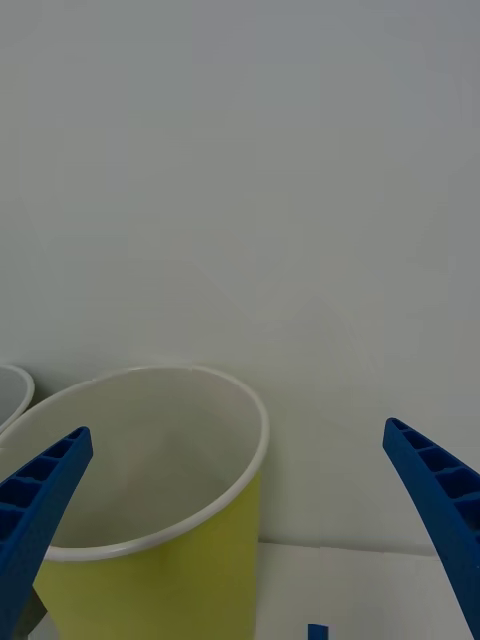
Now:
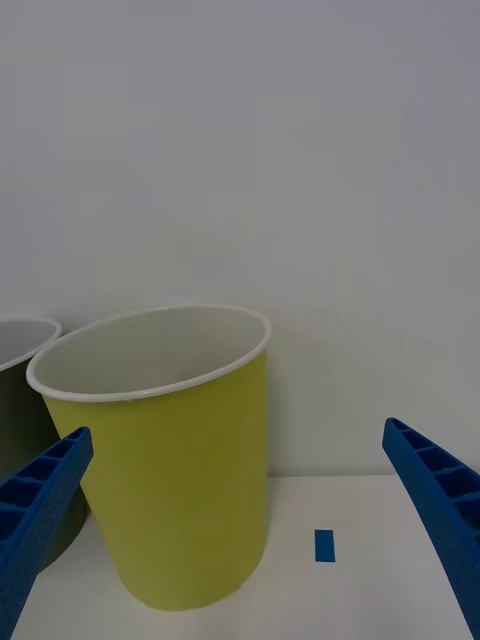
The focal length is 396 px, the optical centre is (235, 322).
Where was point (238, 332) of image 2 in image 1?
[229, 406]
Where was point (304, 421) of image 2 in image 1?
[300, 489]
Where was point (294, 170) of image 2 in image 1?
[303, 223]
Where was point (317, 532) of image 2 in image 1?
[310, 626]
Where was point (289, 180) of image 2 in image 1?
[297, 235]
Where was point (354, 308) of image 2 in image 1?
[364, 379]
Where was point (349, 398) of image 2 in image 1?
[352, 470]
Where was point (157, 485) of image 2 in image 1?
[121, 625]
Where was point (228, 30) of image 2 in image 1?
[229, 51]
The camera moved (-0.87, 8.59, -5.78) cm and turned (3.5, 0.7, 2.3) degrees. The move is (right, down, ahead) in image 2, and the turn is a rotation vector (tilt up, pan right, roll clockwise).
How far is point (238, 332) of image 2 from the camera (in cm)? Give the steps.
Match in image 1: (229, 406)
Lens distortion: small
Without the rotation = (229, 406) rotated by (-3.5, -0.7, -2.3) degrees = (228, 432)
Disparity in y = 432 − 332 = 100 px
Pixels from centre = 432 − 322 = 110 px
Depth = (focal length × move down − pixels from centre × move ahead) ÷ disparity = (396 × 8.59 − 110 × (-5.78)) ÷ 100 = (3401.64 − (-635.8)) ÷ 100 = 4037.44 ÷ 100 = 40.4 cm
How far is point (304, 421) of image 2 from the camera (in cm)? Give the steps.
Match in image 1: (300, 489)
Lens distortion: small
Without the rotation = (300, 489) rotated by (-3.5, -0.7, -2.3) degrees = (304, 515)
Disparity in y = 515 − 421 = 94 px
Pixels from centre = 515 − 322 = 193 px
Depth = (focal length × move down − pixels from centre × move ahead) ÷ disparity = (396 × 8.59 − 193 × (-5.78)) ÷ 94 = (3401.64 − (-1115.54)) ÷ 94 = 4517.18 ÷ 94 = 48.1 cm
